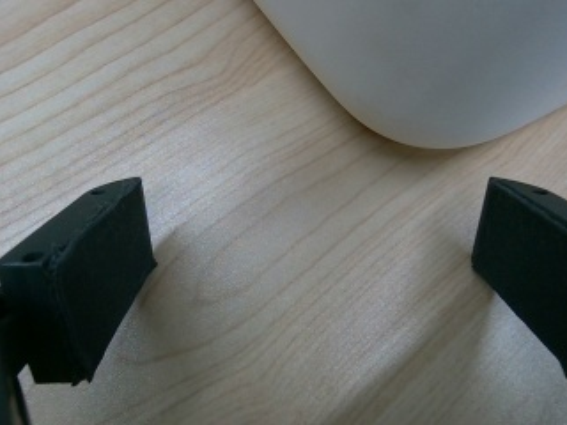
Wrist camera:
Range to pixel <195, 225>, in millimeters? 131 mm.
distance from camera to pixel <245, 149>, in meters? Somewhere near 0.140 m.
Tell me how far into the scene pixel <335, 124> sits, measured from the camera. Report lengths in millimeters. About 146 mm.
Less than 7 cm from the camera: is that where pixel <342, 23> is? no
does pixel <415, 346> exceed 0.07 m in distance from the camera yes
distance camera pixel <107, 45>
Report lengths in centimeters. It's 14.7 cm away.
